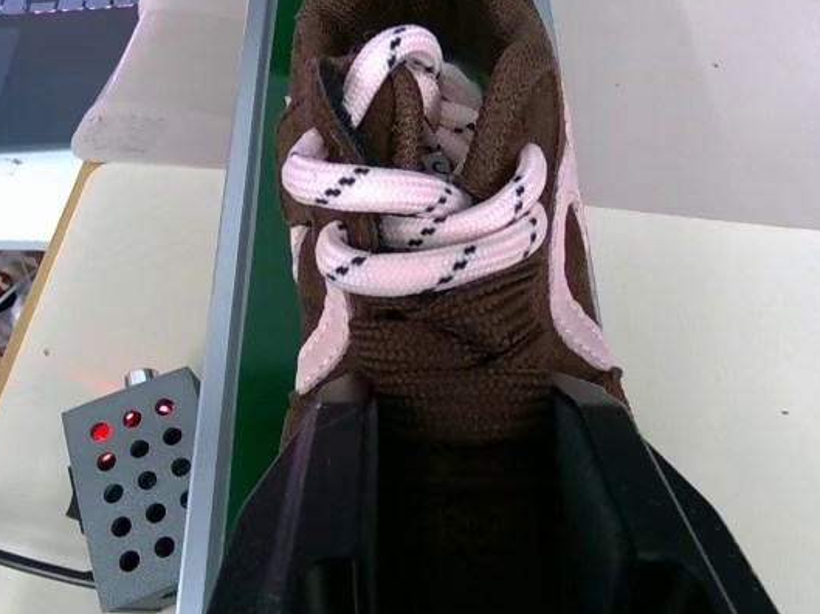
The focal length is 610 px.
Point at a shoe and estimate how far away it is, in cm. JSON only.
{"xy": [430, 194], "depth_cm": 8.3}
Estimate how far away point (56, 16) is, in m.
0.38
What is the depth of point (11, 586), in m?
0.20
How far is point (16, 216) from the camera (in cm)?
34.5
